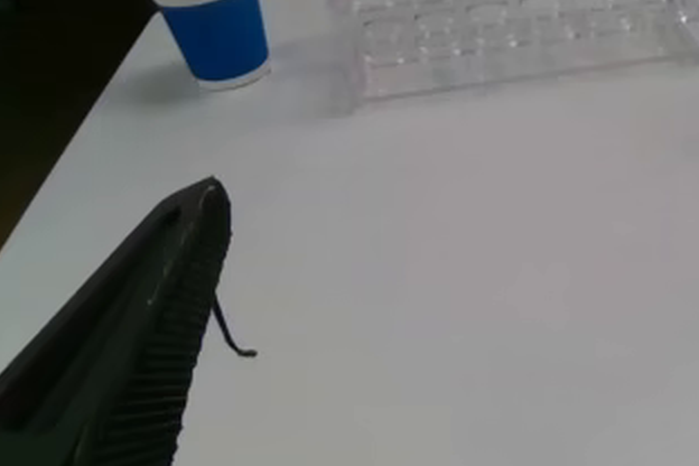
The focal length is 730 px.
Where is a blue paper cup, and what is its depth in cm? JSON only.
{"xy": [209, 3], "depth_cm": 48.2}
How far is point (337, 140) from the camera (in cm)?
45.6
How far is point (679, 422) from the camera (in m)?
0.276
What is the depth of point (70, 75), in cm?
246.8
